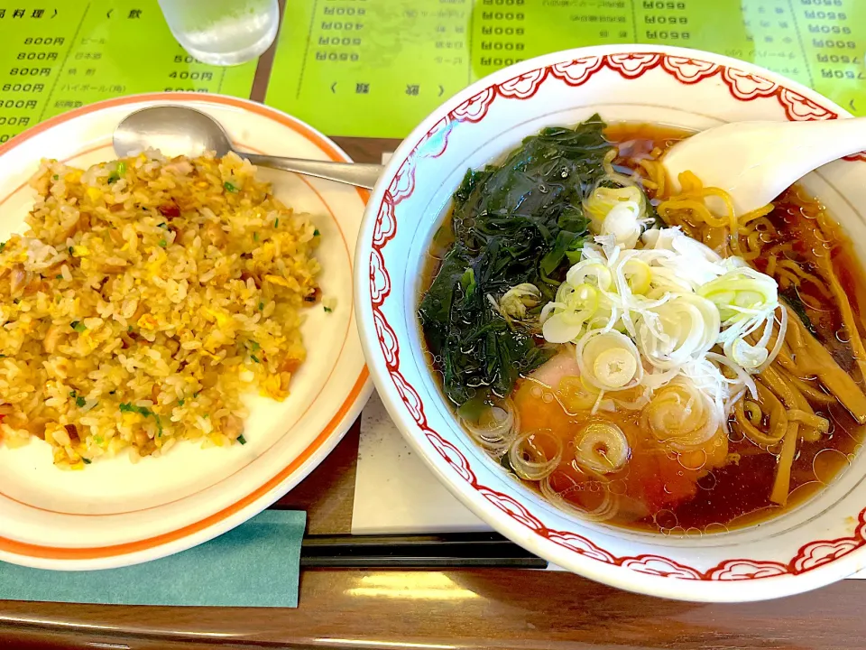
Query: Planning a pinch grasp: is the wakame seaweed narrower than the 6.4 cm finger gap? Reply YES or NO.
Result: YES
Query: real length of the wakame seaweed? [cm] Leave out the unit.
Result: 13.2
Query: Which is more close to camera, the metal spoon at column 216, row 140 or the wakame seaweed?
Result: wakame seaweed
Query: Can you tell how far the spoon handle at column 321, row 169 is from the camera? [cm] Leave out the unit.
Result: 33.9
